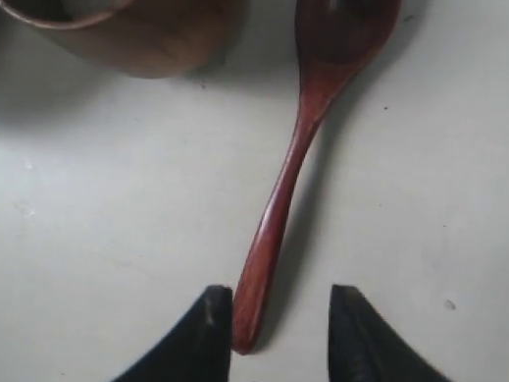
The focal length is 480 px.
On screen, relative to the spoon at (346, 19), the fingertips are lower.
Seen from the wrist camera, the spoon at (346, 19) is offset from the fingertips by 2.6 centimeters to the right.
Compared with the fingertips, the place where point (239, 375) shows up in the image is lower.
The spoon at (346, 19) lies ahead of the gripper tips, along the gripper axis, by 9.9 centimeters.
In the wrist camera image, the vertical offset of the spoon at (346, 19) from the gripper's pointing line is 6.9 centimeters up.
